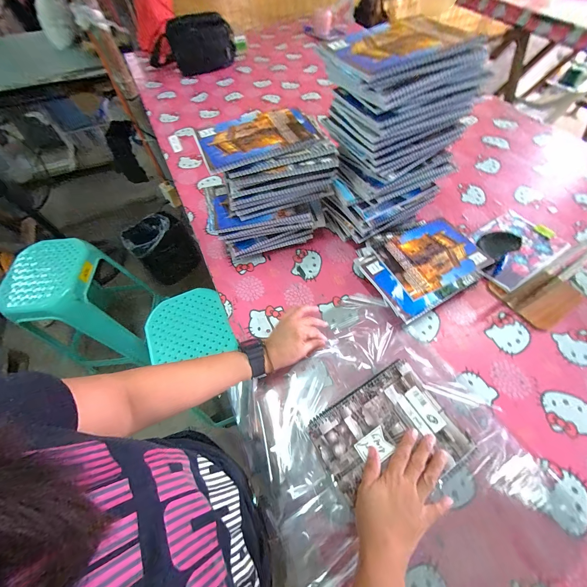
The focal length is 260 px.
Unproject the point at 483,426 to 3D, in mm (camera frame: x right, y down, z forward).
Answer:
(319, 223, 430)

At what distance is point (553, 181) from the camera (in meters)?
0.73

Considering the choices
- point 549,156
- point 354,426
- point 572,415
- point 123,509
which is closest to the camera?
point 123,509

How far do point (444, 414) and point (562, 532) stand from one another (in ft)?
0.72

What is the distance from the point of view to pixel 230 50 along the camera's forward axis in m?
1.23

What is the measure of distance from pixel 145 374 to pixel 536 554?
1.937ft

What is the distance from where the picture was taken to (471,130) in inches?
33.52

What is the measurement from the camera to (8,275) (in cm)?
94.6

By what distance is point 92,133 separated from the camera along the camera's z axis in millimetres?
1955

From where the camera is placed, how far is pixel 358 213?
55.0 cm

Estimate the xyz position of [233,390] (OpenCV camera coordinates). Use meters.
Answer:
(-0.120, 0.192, 0.511)

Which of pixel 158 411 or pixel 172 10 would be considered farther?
pixel 172 10

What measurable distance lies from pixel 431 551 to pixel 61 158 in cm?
288.3

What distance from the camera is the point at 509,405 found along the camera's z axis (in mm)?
446

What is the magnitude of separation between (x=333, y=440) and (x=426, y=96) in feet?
1.79

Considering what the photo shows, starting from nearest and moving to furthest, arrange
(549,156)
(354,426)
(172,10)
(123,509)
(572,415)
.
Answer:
(123,509), (354,426), (572,415), (549,156), (172,10)

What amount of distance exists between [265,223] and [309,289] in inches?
6.76

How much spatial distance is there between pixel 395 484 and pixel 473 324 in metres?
0.36

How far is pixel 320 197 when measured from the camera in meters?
0.55

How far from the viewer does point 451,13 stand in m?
1.75

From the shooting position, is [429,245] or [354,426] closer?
[354,426]

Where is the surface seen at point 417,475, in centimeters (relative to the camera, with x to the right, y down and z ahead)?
(16.5, 24.2, 34.1)

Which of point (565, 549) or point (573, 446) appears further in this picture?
point (573, 446)
